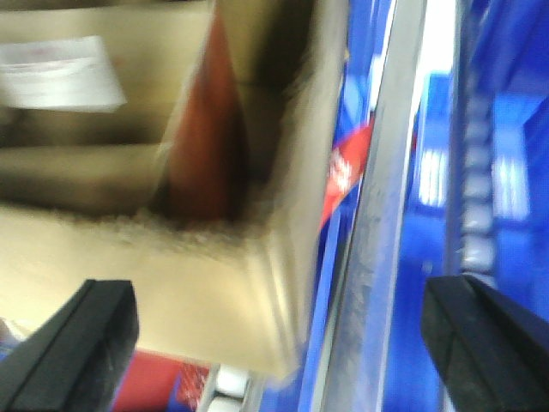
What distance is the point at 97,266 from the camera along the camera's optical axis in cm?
14.0

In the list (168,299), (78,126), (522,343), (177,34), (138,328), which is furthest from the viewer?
(78,126)

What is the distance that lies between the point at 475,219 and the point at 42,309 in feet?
1.122

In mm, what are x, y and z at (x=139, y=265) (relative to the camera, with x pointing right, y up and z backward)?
(-43, -23, -136)

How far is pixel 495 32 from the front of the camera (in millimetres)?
427

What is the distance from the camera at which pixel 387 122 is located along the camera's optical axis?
0.415 metres

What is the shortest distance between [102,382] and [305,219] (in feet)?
0.272

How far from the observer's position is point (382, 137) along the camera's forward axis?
1.329ft

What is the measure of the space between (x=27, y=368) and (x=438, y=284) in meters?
0.088

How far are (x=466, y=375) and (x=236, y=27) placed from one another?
0.376m

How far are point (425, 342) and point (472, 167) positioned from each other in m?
0.348

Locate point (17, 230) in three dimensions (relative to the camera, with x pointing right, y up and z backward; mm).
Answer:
(-81, -12, -135)

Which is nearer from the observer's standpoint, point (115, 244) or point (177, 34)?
point (115, 244)

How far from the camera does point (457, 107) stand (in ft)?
1.505

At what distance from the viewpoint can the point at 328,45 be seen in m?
0.192

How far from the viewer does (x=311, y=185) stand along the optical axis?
164 millimetres

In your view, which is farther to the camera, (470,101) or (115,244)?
(470,101)

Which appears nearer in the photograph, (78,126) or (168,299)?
(168,299)

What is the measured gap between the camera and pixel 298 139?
13.1 cm

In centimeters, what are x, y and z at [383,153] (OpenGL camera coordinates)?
(10.0, 3.6, -39.4)

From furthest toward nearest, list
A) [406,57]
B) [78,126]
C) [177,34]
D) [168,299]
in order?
[406,57]
[78,126]
[177,34]
[168,299]

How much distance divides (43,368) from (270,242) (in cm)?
5.2

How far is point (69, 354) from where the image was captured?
80 mm
